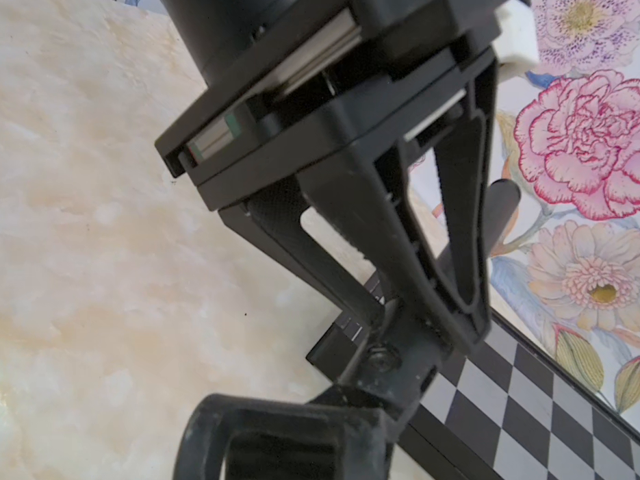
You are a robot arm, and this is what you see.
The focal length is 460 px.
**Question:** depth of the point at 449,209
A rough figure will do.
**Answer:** About 14 cm.

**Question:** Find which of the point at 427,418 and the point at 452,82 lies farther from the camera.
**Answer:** The point at 427,418.

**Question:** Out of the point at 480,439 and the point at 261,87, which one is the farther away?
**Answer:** The point at 480,439.

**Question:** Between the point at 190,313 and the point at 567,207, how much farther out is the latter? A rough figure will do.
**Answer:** About 22 cm.

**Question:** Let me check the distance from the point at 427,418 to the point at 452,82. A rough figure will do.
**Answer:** About 22 cm.

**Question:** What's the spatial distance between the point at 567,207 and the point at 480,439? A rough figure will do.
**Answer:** About 31 cm.

